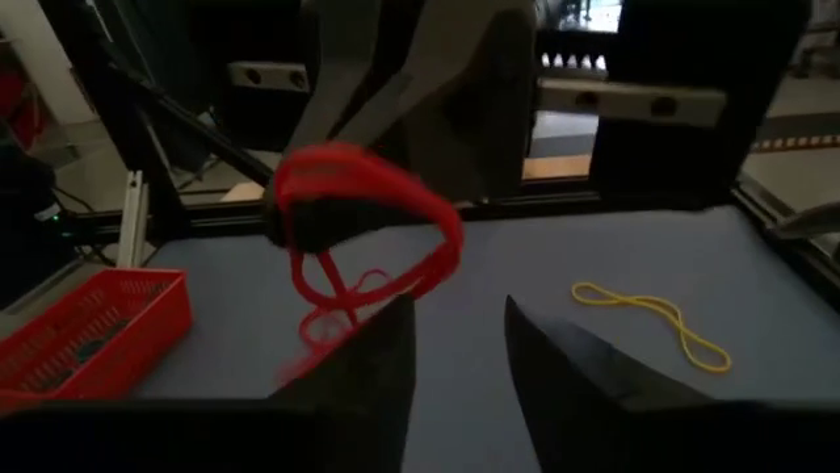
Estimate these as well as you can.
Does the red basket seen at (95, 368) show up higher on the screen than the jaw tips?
No.
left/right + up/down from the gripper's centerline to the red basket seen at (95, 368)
Left 10.5 inches; down 6.1 inches.
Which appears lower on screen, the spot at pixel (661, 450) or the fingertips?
The spot at pixel (661, 450).
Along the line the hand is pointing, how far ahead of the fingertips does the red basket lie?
7.0 inches.
